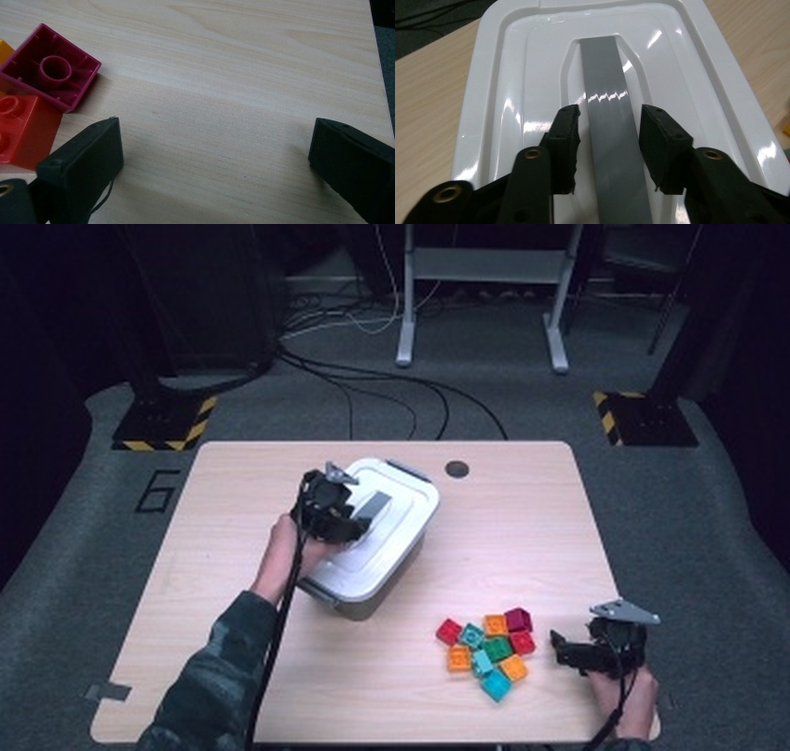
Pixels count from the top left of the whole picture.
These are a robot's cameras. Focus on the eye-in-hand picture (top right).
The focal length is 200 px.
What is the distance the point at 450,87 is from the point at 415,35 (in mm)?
1320

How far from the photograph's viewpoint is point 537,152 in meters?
0.07

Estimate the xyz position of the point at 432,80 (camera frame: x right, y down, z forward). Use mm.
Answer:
(-232, -45, 290)

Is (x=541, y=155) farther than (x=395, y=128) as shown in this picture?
No

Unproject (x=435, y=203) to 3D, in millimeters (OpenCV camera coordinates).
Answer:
(-42, 24, 53)

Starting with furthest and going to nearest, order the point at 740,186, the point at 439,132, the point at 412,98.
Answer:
the point at 412,98 → the point at 439,132 → the point at 740,186

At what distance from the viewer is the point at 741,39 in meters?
0.31

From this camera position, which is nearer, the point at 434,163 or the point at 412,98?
the point at 434,163

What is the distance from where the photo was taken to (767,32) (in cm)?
31.2

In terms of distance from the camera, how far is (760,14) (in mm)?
328

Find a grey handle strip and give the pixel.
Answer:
(609, 108)

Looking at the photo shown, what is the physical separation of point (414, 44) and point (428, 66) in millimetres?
1211

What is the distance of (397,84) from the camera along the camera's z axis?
28.9cm

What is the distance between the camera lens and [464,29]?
0.33m

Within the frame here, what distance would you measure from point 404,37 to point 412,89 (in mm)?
1308

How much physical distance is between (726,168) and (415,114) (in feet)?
1.13

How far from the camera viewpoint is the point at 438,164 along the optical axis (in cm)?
23.9

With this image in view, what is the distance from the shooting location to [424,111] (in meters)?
0.27
